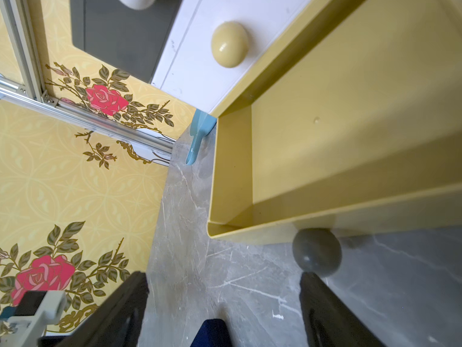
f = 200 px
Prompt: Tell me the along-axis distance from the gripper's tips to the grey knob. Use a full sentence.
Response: The fingertips would draw even with the grey knob after a forward move of 1.0 in.

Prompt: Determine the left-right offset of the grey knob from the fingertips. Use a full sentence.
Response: The TCP must translate sideways to align with the grey knob, by 2.3 in to the right.

